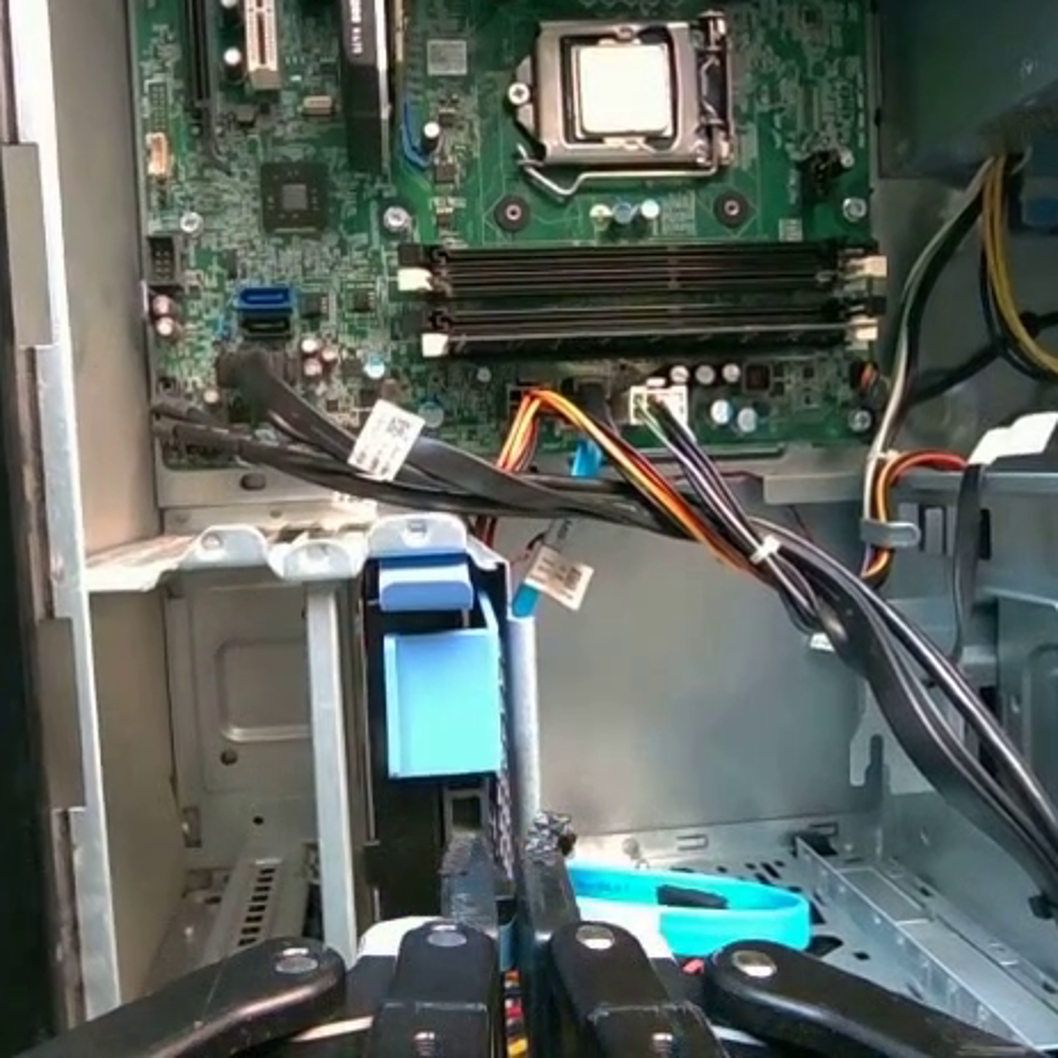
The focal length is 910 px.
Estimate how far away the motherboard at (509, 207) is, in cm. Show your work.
Real size: about 24.3 cm
Endpoints: (145, 207), (867, 207)
Size in pixels = 867 - 145 = 722 px
Depth = focal length * real size / size in pixels = 910 * 24.3 / 722 = 30.6 cm
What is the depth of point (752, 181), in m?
0.307
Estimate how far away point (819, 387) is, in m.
0.314
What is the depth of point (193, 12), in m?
0.280
